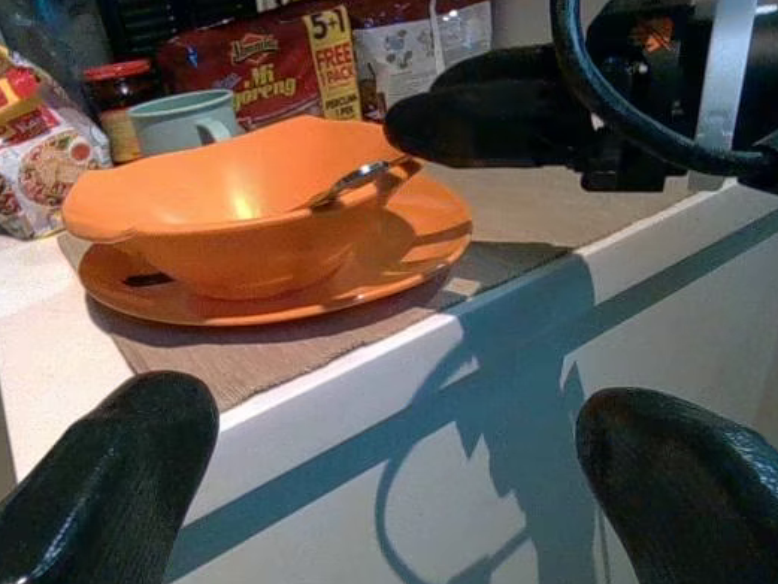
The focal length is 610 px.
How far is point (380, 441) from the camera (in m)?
0.303
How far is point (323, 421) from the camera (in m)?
0.255
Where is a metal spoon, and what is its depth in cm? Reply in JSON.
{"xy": [368, 171], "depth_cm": 23.6}
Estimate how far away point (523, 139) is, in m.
0.204
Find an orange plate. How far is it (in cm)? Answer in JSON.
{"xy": [421, 236], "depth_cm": 33.6}
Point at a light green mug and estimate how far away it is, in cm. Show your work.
Pixel: (196, 118)
Edges: (136, 132), (232, 110)
Span in pixels = sqrt((232 - 136)^2 + (132 - 110)^2) = 98 px
Physical span ≈ 7.1 cm
Distance = focal length * physical span / span in pixels = 610 * 7.1 / 98 = 44.2 cm
